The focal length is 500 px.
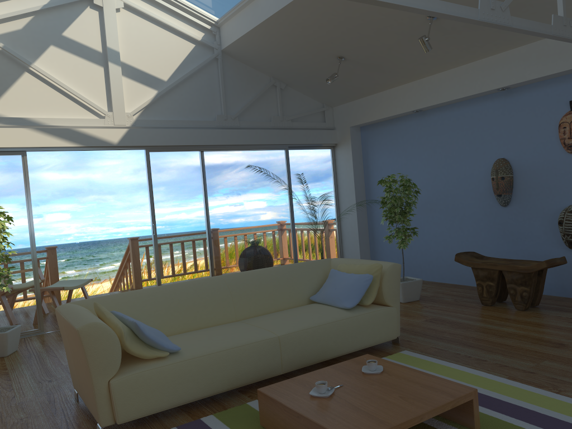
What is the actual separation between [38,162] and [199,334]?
964 cm

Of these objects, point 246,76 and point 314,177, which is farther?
point 314,177

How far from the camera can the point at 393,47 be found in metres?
5.52

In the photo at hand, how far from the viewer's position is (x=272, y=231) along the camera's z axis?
22.7ft

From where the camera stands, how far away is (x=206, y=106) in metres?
6.45

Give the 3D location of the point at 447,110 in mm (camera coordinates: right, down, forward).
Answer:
(1962, -1257, 6009)

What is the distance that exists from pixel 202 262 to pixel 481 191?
3.50 metres

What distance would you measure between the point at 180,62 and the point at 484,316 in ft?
15.1

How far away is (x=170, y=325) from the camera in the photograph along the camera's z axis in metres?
3.51

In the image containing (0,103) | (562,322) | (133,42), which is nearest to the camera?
(562,322)

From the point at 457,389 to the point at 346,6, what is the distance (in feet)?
12.8

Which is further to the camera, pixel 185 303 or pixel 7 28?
pixel 7 28

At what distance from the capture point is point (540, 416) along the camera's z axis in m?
2.51

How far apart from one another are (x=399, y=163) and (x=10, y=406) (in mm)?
5213

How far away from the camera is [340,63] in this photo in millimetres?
5988

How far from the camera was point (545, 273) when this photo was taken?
462 centimetres

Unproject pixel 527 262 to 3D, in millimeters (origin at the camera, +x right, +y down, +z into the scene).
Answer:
(2268, 449, 4661)

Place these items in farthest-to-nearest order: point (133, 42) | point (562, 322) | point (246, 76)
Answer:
1. point (246, 76)
2. point (133, 42)
3. point (562, 322)

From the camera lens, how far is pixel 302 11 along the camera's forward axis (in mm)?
5238

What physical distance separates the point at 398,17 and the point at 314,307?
3.05m

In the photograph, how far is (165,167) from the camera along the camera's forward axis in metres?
6.10

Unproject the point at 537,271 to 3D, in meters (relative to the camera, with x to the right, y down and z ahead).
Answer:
(2.30, 0.52, 4.53)

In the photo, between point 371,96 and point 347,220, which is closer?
point 371,96
